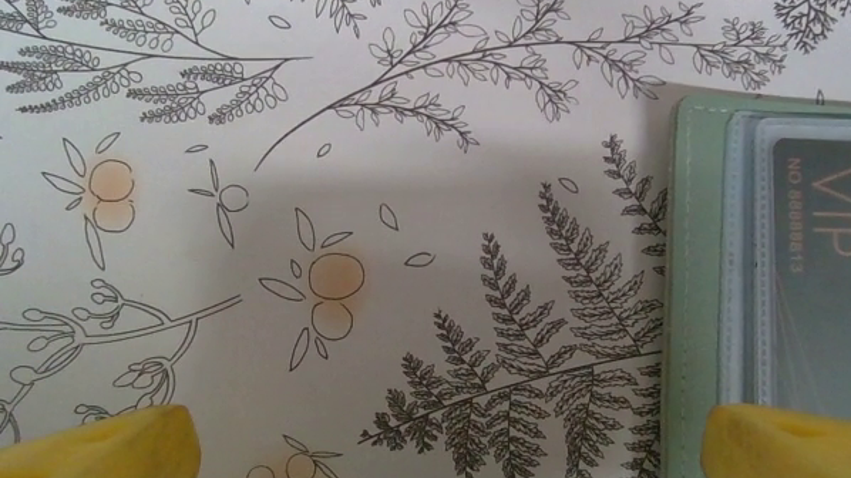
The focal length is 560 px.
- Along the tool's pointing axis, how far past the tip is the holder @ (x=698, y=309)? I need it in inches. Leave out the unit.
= 1.2
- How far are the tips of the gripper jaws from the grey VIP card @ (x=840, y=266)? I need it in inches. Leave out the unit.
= 3.5
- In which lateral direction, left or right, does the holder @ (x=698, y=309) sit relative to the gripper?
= right
